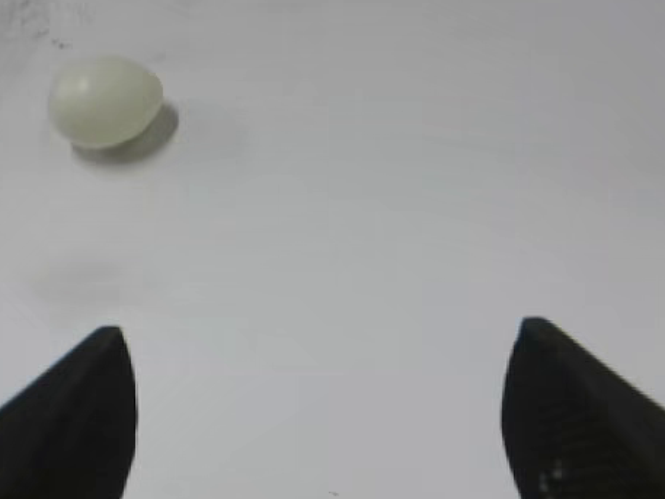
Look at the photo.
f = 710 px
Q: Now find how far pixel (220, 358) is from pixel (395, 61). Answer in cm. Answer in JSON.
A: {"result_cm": 20.8}
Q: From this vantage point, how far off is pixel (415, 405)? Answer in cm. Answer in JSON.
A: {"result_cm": 33.2}
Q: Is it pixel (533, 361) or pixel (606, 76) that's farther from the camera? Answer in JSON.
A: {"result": "pixel (606, 76)"}
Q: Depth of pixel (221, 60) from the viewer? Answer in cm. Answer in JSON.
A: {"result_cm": 42.5}
